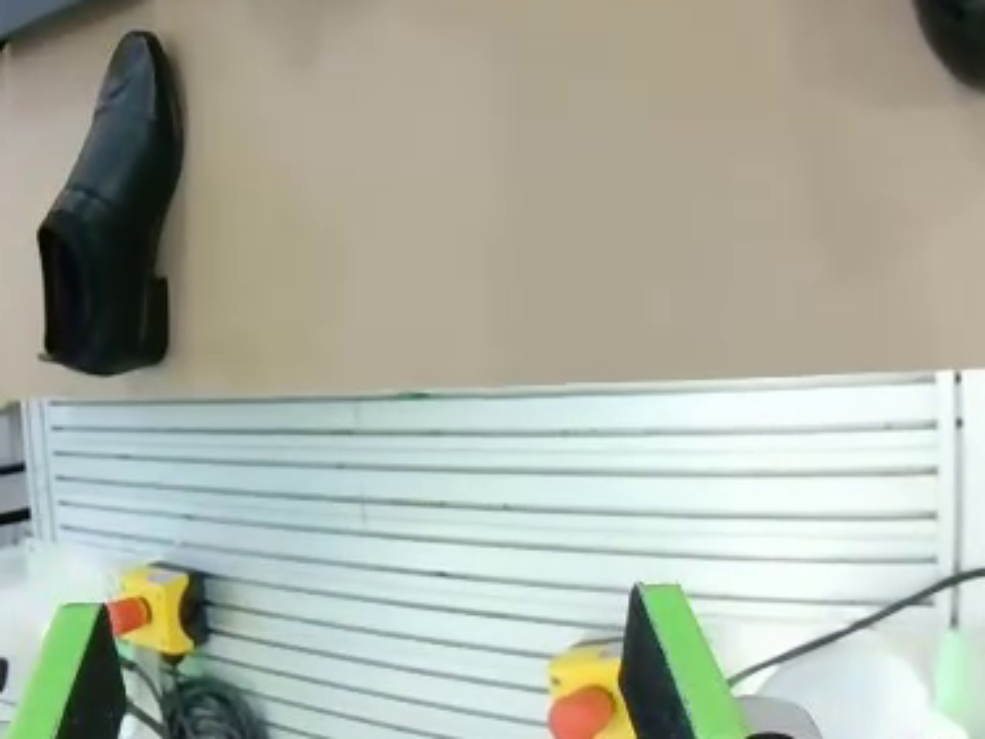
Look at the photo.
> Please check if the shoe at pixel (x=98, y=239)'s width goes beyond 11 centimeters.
no
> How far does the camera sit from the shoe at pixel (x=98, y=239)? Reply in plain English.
The z-distance from the camera to the shoe at pixel (x=98, y=239) is 67.8 centimeters.
